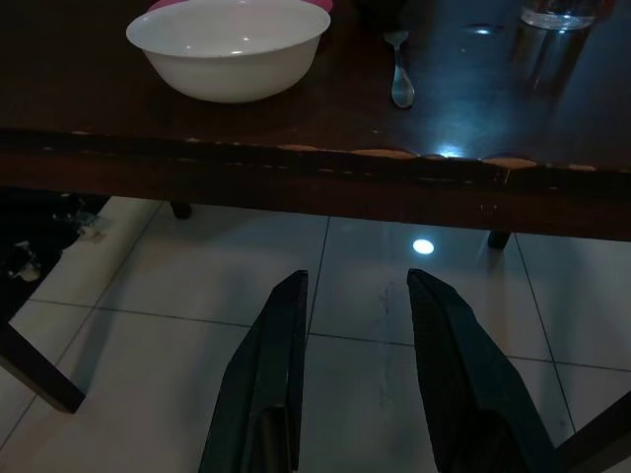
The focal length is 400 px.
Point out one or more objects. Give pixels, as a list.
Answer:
- white bowl [228, 47]

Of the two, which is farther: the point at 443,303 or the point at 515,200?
the point at 515,200

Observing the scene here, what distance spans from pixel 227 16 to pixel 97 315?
3.072 ft

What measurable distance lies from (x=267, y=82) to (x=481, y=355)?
239 mm

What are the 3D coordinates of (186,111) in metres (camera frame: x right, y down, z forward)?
(-0.089, -0.085, 0.288)

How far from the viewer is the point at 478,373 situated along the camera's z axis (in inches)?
2.81

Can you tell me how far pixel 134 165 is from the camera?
27.2 centimetres

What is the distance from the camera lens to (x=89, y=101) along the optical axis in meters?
0.310

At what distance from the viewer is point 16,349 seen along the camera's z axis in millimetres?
715

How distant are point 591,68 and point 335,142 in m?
0.246

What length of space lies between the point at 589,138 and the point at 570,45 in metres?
0.178

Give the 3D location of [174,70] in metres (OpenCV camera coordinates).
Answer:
(-0.090, -0.105, 0.263)

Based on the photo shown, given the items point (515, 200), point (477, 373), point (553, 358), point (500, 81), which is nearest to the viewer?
point (477, 373)

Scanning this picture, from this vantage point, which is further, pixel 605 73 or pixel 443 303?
pixel 605 73

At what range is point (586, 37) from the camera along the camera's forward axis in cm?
38.9

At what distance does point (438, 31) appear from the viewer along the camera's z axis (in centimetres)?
41.3

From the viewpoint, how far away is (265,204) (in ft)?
0.880

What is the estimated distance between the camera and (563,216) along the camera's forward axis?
245 millimetres
